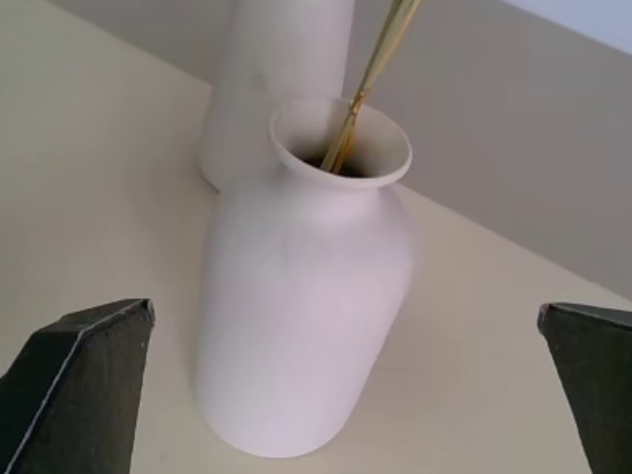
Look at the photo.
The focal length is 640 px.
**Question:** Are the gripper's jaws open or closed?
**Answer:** open

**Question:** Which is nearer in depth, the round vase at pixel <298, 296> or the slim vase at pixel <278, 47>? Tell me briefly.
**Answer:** the round vase

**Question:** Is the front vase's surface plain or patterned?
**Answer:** plain, no pattern

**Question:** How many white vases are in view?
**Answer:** There are two white vases.

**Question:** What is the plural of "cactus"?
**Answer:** cacti or cactuses

